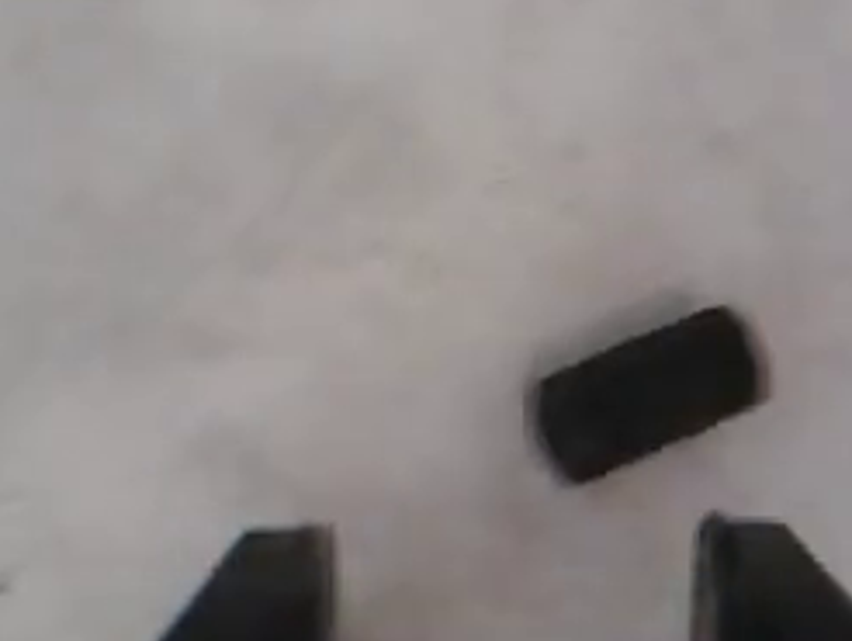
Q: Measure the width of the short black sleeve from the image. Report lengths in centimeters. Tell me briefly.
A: The short black sleeve is approximately 1.8 cm in width.
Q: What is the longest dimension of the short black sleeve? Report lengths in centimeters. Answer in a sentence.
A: Based on the photo, the length of the short black sleeve is estimated at 3.9 cm.
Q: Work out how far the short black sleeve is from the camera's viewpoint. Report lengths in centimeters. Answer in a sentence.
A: The estimated depth of the short black sleeve from the camera is 27.0 cm.
